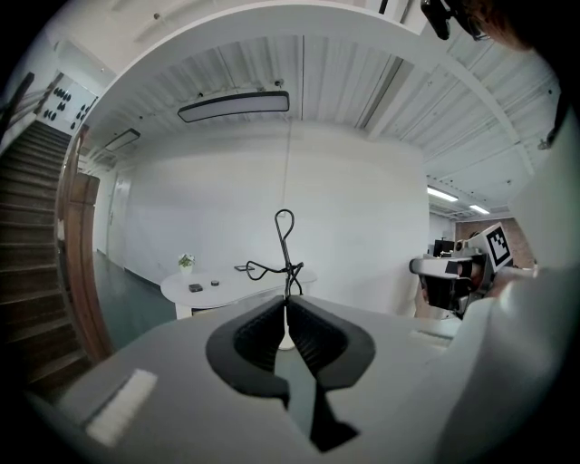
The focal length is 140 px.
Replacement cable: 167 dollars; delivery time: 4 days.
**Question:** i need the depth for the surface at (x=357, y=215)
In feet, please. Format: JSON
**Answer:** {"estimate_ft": 4.8}

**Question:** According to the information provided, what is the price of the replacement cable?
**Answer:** 167 dollars

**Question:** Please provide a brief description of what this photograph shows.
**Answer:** A wide-angle view from a gripper shows black jaws in front of a looped black wire object, inside a white-walled room with a staircase to the left.

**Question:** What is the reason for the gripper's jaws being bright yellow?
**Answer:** The jaws are black, not yellow.

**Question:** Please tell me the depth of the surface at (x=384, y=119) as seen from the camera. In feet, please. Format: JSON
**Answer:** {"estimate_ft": 3.5}

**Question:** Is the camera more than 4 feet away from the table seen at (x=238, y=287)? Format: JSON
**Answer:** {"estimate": false}

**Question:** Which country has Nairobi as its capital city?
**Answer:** Nairobi is the capital city of Kenya.

